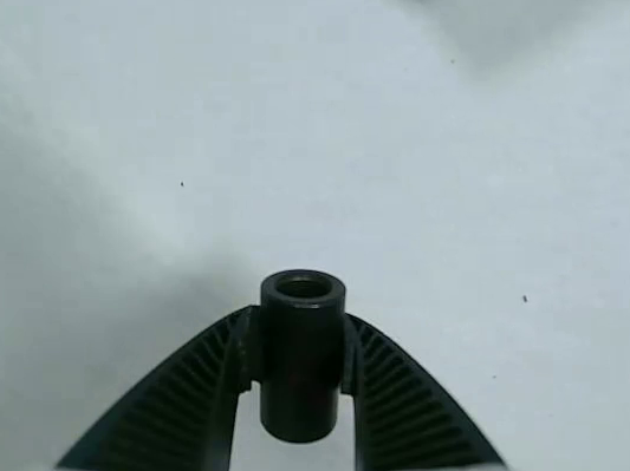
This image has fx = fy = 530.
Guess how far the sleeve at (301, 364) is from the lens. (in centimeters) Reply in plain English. In camera coordinates, the sleeve at (301, 364) has a depth of 13 centimeters.
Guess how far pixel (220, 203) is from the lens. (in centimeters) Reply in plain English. In camera coordinates, pixel (220, 203) has a depth of 17 centimeters.
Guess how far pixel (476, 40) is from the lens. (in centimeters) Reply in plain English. In camera coordinates, pixel (476, 40) has a depth of 16 centimeters.
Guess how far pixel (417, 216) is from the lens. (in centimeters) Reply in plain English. In camera coordinates, pixel (417, 216) has a depth of 17 centimeters.
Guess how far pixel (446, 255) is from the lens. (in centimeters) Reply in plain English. In camera coordinates, pixel (446, 255) has a depth of 17 centimeters.
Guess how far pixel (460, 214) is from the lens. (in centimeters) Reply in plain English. In camera coordinates, pixel (460, 214) has a depth of 17 centimeters.
